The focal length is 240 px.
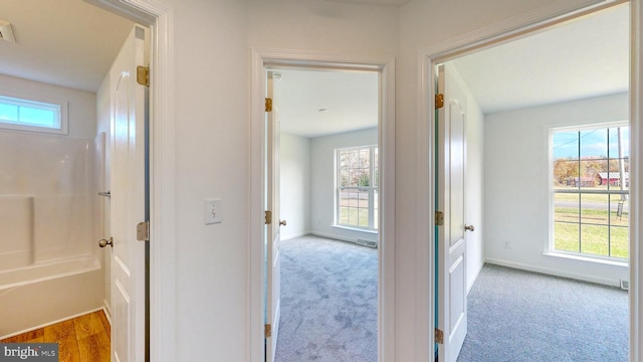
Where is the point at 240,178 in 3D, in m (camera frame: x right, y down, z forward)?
(-0.44, -0.01, 1.33)

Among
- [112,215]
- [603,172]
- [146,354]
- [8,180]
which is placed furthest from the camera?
[603,172]

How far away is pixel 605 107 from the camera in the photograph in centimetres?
308

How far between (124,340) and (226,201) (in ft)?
2.87

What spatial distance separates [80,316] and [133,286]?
7.15 feet

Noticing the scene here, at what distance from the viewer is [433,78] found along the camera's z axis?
1.43 metres

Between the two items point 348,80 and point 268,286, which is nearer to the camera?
point 268,286

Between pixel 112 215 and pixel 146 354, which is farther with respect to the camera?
pixel 112 215

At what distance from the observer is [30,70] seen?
219 centimetres

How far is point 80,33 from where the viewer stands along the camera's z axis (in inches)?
65.0

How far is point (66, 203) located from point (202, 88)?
2.67 metres

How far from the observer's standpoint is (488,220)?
3.91 m

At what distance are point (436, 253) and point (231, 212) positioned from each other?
1.24 metres

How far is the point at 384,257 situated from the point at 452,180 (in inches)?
27.9

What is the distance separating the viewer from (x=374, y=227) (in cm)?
504

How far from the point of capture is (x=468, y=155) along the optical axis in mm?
2951

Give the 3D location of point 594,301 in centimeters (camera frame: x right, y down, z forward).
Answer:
(302, 133, 268)

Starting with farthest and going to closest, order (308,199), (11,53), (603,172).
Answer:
(308,199), (603,172), (11,53)

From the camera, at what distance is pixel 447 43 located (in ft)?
4.39

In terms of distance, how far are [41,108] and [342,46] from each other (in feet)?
10.5

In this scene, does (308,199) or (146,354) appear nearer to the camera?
(146,354)

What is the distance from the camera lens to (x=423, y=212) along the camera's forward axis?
1407 mm

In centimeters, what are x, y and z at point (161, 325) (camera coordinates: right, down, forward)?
(-70, 63, 106)
